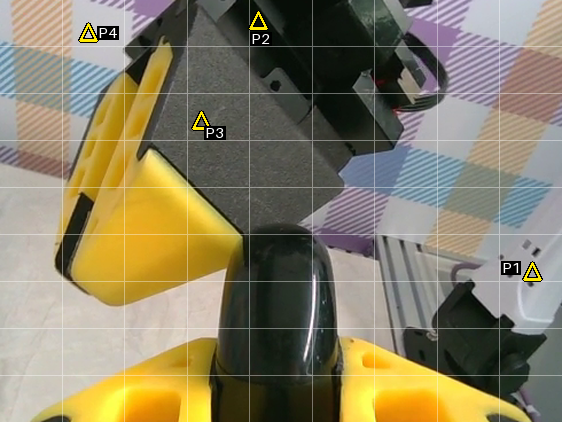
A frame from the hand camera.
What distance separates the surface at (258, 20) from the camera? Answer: approx. 0.117 m
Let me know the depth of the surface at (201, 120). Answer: approx. 0.098 m
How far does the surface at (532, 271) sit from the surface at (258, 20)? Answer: approx. 0.352 m
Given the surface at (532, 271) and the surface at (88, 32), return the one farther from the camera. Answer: the surface at (88, 32)
